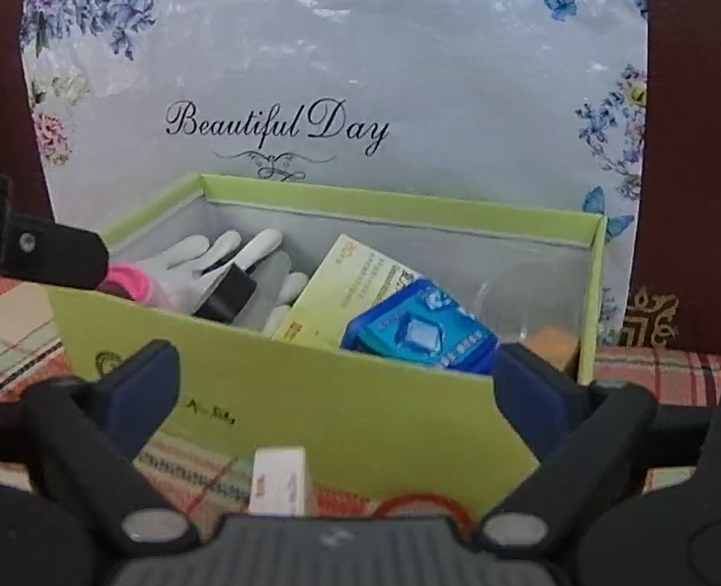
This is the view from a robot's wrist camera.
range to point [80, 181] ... 49 centimeters
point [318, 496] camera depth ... 29 centimeters
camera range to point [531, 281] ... 36 centimeters
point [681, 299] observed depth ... 35 centimeters
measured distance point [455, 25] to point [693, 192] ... 17 centimeters
